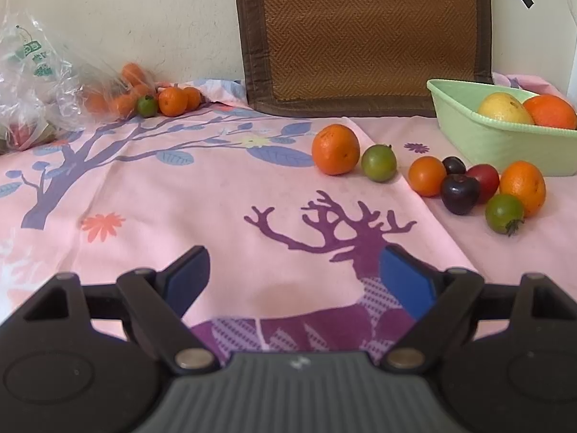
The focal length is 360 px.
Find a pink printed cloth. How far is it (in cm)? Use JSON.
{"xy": [195, 203], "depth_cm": 24.4}
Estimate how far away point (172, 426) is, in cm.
4.0
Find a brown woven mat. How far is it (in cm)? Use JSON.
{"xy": [363, 1], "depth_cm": 45.6}
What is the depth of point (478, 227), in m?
0.223
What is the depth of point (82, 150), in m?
0.318
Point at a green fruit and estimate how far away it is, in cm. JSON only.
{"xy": [379, 162], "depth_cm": 26.9}
